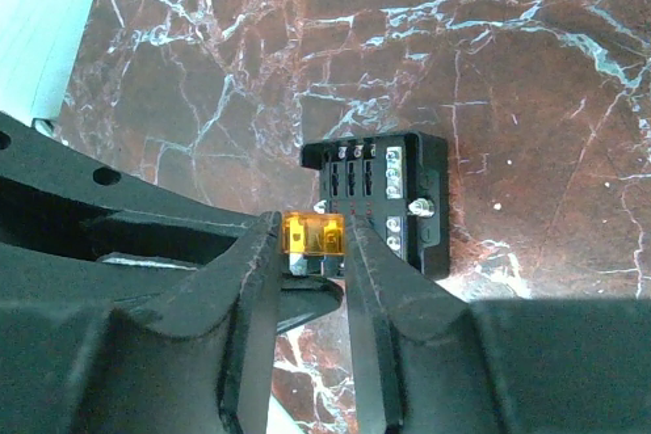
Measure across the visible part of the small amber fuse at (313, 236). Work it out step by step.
True size ≈ 1.2 cm
Edges: (313, 213), (313, 255)
Size in the image = 255 - 213 = 42 px
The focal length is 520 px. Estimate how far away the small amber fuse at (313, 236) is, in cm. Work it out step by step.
Distance from the camera = focal length * true size / size in the image = 520 * 1.2 / 42 = 14.9 cm
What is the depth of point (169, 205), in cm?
16.1
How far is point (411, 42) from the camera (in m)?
0.322
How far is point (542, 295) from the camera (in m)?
0.260
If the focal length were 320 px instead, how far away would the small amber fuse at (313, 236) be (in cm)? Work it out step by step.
Distance from the camera = focal length * true size / size in the image = 320 * 1.2 / 42 = 9.1 cm
